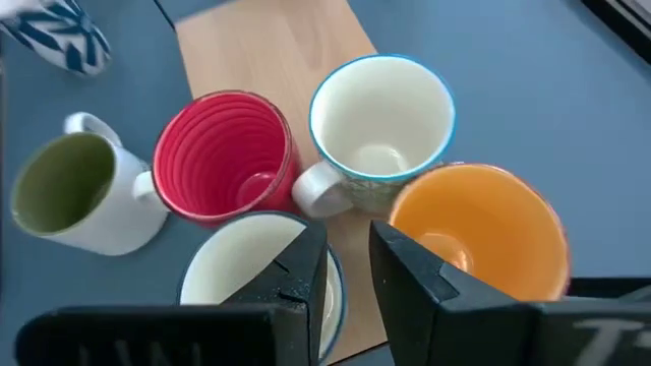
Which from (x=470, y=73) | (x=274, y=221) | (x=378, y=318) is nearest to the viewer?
(x=274, y=221)

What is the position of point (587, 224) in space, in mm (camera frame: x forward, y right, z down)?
(302, 242, 37)

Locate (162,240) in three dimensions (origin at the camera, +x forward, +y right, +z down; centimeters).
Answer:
(34.5, -17.2, 5.9)

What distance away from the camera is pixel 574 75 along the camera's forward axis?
0.355 meters

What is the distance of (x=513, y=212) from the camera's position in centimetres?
18.9

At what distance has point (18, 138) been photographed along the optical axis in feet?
1.384

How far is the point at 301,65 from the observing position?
0.346 metres

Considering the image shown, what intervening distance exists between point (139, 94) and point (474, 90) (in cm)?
40.8

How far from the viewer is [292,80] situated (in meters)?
0.340

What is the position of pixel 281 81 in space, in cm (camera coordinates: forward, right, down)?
(34.1, -4.6, -10.6)

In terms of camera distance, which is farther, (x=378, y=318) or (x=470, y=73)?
(x=470, y=73)

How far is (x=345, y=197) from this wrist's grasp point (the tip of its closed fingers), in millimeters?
121

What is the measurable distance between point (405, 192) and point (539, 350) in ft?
0.510

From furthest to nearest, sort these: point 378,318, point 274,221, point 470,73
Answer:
point 470,73 → point 378,318 → point 274,221

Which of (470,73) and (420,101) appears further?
(470,73)

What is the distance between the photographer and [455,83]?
1.218 feet

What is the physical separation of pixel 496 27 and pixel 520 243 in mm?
312

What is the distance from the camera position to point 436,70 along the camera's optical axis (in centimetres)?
38.1

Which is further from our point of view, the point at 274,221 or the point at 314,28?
the point at 314,28

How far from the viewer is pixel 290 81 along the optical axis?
1.116ft

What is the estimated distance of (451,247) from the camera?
0.218 m

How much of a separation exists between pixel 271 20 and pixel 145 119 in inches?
7.63

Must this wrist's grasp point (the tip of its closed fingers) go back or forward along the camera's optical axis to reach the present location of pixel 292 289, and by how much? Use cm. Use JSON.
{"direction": "back", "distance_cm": 4.6}

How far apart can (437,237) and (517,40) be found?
0.297 meters

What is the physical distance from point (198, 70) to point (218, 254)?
249mm

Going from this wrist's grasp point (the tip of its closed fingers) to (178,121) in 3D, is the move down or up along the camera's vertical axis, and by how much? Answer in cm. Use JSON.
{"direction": "up", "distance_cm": 6.3}

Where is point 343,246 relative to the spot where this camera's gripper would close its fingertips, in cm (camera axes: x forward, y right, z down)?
(18.6, 0.5, 3.7)
